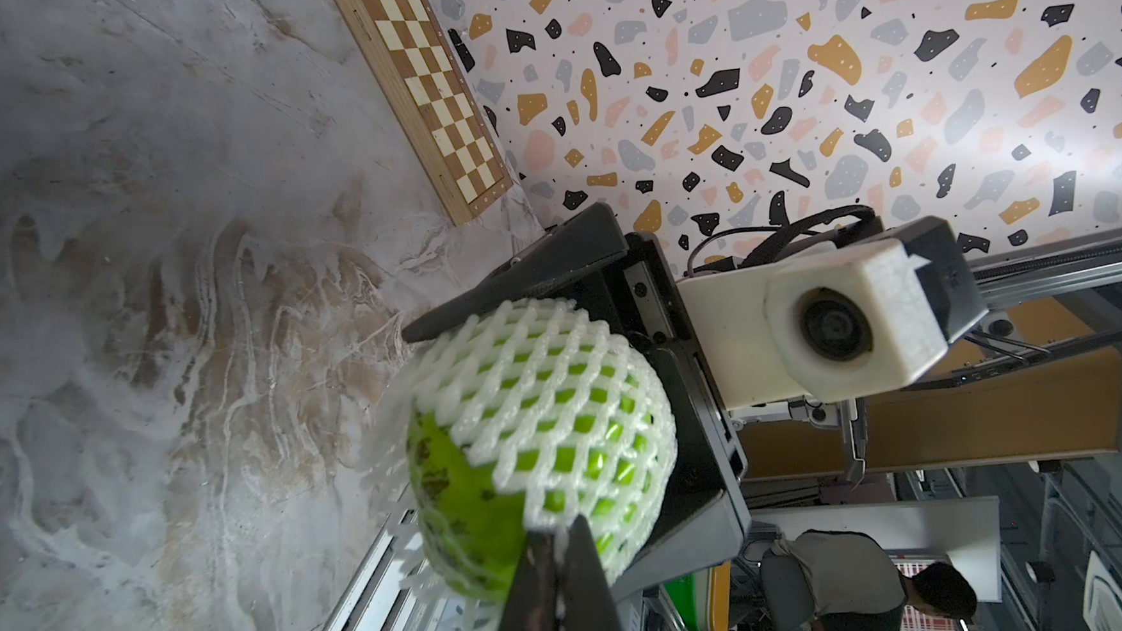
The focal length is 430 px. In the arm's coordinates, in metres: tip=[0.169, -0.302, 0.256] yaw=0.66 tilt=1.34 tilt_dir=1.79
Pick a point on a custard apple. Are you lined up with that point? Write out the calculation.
Custard apple: pixel (470, 509)
Spot straight below the gripper: (448, 547)
Error right in the image: about -0.011 m (as if seen from straight overhead; perspective puts the point's pixel right of the landing spot)
Error up in the image: about 0.006 m
Image right, in the arm's axes = (cos(yaw), sin(yaw)) = (cos(0.66), sin(0.66)) = (0.790, 0.613)
Image up, in the arm's axes = (-sin(yaw), cos(yaw)) = (-0.613, 0.790)
Move = error right * image right + error up * image up = -0.011 * (0.790, 0.613) + 0.006 * (-0.613, 0.790) = (-0.012, -0.002) m
New position = tip + move = (0.169, -0.302) + (-0.012, -0.002) = (0.157, -0.304) m
Length of the move = sqrt((-0.012)^2 + (-0.002)^2) = 0.012 m
Lined up (within 0.02 m)? 0.012 < 0.02, so yes
